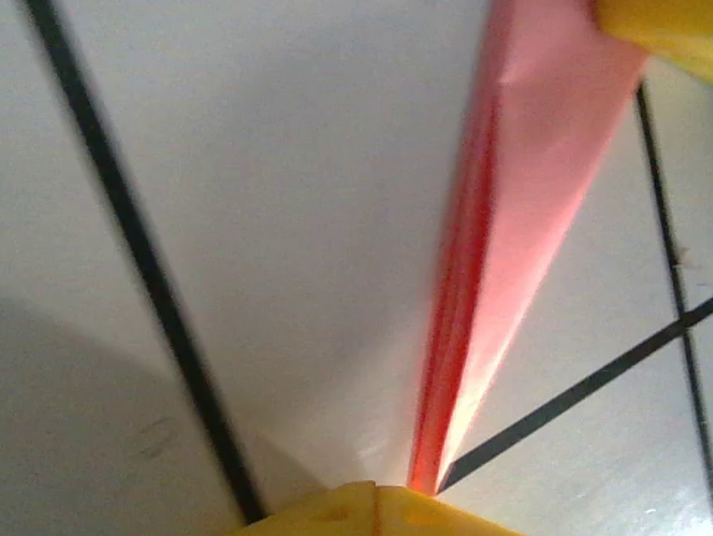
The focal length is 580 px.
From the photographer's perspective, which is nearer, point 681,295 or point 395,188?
point 395,188

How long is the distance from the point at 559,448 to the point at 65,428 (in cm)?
8.7

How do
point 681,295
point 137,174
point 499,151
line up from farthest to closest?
1. point 681,295
2. point 499,151
3. point 137,174

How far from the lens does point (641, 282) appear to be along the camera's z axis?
0.120 meters

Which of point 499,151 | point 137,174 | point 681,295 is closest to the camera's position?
point 137,174

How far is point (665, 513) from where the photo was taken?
127 millimetres

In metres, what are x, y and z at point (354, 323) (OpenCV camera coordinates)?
(0.000, 0.009, 0.091)

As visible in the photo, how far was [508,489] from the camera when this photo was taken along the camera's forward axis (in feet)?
0.348

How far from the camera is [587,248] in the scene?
11.3 centimetres

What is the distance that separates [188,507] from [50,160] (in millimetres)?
50

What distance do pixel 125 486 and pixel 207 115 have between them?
5.1cm

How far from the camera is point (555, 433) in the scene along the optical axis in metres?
0.111

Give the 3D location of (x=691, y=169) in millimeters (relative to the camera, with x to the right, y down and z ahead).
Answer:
(73, -21, 126)

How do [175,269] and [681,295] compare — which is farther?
[681,295]

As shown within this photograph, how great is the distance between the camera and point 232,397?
0.083m

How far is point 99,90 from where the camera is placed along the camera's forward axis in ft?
0.243

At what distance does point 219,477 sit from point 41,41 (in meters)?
0.061

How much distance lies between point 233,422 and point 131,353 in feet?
0.058

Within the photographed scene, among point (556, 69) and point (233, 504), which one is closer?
point (233, 504)

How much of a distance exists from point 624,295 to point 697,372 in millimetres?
32

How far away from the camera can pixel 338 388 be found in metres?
0.090

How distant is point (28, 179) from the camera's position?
0.071 metres

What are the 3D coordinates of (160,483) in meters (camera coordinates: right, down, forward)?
(-0.027, 0.030, 0.079)
